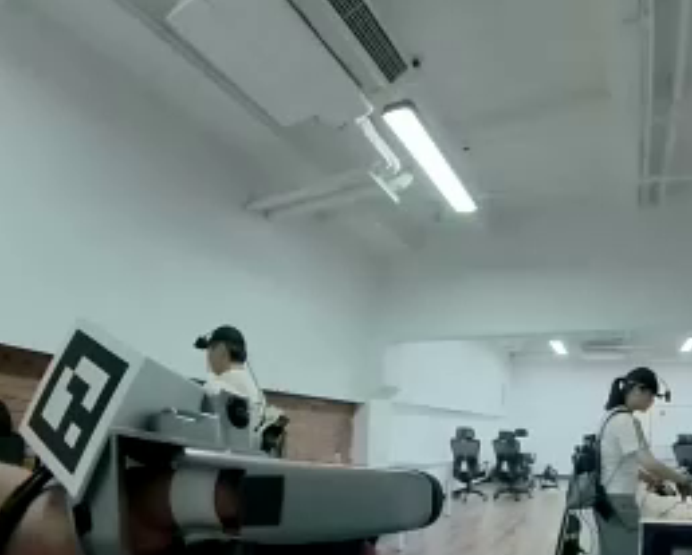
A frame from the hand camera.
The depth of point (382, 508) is 0.14 meters.
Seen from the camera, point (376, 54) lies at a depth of 1.88 meters.
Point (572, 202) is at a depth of 3.57 meters.
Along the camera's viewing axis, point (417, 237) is 4.52 meters out.
